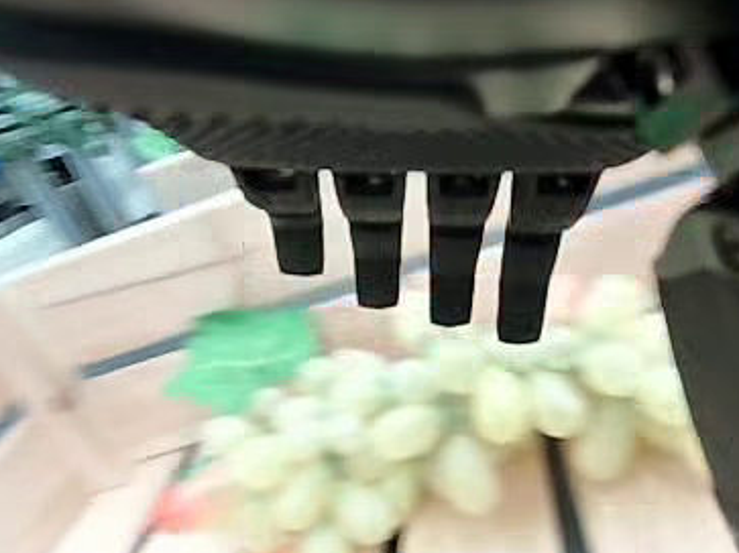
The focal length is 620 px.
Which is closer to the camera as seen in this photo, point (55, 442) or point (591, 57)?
point (591, 57)

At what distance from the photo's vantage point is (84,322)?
355mm

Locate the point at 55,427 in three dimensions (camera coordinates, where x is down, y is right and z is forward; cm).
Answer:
(8.8, -17.9, 35.8)

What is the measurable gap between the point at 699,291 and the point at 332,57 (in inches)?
1.78

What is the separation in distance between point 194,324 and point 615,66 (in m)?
0.304

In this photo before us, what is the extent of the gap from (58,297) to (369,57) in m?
0.345

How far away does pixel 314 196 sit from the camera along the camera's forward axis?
132 millimetres

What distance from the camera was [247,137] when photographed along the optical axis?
7.0 cm

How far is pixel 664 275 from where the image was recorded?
0.233 ft

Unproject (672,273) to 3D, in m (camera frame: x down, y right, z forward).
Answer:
(0.000, 0.035, 0.069)

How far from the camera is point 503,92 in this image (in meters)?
0.059

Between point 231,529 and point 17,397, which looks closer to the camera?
point 231,529

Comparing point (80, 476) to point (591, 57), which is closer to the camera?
point (591, 57)

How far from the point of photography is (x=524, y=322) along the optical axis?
151 millimetres

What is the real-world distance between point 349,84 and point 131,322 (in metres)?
0.319

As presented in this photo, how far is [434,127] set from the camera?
6.5cm

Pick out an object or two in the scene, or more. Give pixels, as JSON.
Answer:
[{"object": "grapes", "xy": [418, 434]}]

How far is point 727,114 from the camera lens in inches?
2.31
